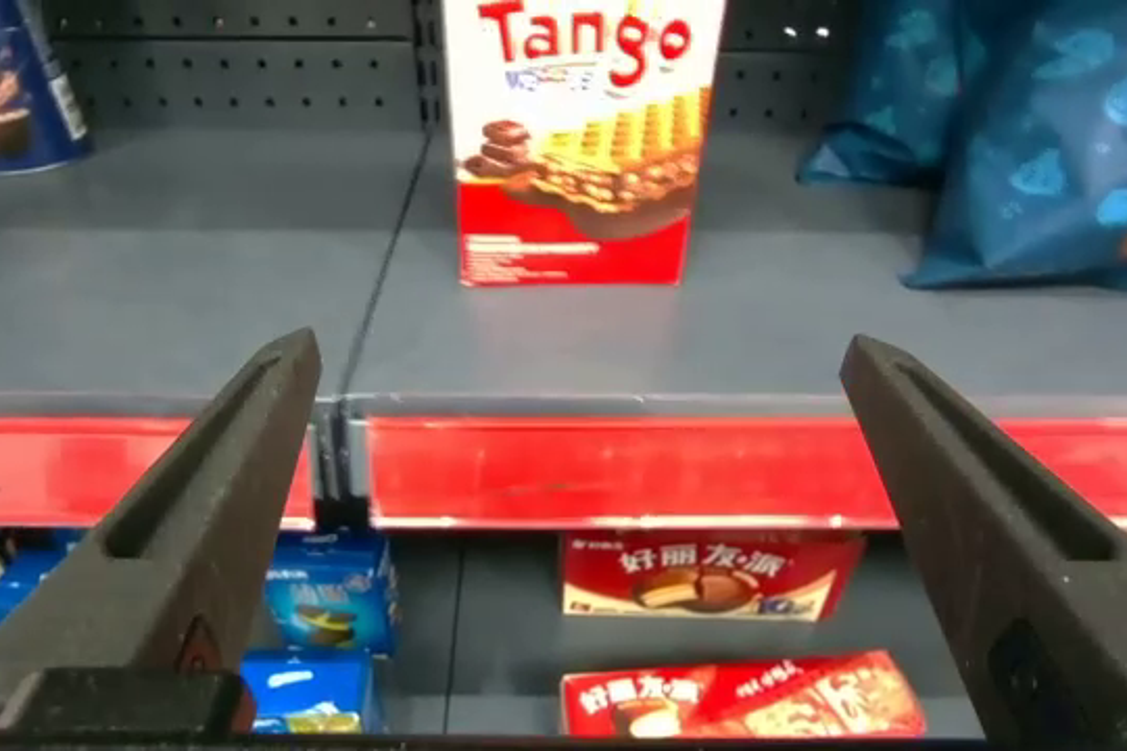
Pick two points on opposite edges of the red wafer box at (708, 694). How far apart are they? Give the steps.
True size: about 26.0 cm
Endpoints: (562, 694), (913, 694)
Size in pixels = 913 - 562 = 351 px
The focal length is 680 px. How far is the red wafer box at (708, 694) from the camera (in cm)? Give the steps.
Distance = focal length * true size / size in pixels = 680 * 26.0 / 351 = 50.4 cm
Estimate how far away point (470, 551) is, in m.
0.717
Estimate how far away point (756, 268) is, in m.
0.350
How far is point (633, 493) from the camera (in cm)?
26.3
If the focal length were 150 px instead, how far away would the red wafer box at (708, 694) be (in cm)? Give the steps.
Distance = focal length * true size / size in pixels = 150 * 26.0 / 351 = 11.1 cm
